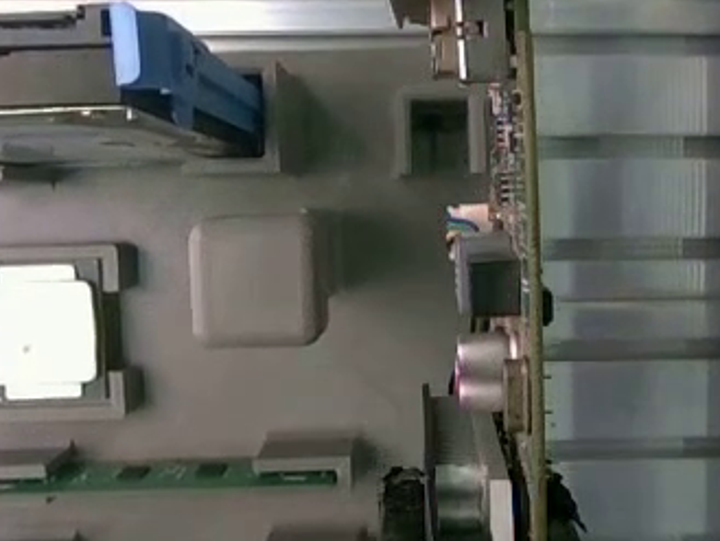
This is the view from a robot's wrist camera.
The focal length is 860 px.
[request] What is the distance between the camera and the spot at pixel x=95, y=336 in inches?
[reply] 13
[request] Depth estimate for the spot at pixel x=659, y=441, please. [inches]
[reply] 13
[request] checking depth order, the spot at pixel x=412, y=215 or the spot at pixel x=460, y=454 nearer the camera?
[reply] spot at pixel x=460, y=454
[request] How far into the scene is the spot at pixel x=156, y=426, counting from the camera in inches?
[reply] 13
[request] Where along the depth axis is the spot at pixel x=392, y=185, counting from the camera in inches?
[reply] 13
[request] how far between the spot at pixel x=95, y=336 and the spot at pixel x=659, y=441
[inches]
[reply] 9
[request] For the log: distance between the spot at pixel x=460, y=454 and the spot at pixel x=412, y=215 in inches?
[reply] 8
